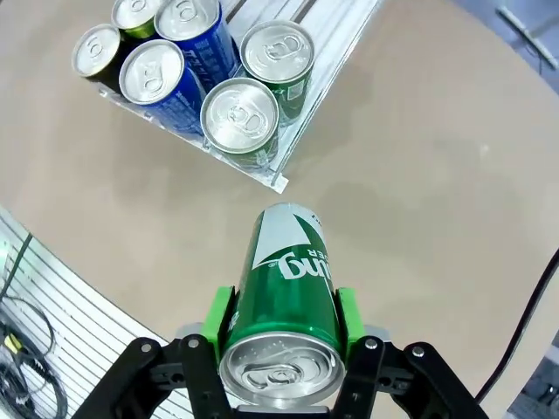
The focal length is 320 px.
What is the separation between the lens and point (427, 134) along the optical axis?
33.3cm

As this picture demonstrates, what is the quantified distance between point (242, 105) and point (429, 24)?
31.3cm

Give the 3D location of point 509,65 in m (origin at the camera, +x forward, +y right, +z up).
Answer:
(0.323, 0.333, 0.222)

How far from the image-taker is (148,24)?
0.703 ft

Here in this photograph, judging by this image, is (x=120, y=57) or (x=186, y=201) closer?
(x=120, y=57)

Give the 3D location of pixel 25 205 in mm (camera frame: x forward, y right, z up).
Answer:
(348, -362, 20)

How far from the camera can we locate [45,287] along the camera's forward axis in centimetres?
49.0

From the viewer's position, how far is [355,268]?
344mm

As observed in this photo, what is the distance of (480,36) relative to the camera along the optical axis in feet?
1.05

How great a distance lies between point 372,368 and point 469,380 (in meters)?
0.41

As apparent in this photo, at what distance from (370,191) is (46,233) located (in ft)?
1.39

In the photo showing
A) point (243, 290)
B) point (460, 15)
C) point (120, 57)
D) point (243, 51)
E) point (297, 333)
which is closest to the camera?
point (297, 333)

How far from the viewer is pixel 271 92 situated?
19.6 centimetres

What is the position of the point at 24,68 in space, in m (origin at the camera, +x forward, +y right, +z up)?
(0.336, -0.400, 0.239)

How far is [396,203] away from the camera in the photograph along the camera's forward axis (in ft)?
1.11

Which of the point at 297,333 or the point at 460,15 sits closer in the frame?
the point at 297,333

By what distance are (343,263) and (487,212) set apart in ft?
0.66

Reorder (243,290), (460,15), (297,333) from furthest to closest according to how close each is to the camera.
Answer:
(460,15) > (243,290) > (297,333)

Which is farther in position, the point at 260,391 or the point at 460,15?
the point at 460,15

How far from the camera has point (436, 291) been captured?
1.129 ft

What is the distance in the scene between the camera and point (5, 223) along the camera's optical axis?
486 mm

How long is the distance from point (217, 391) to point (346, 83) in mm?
338
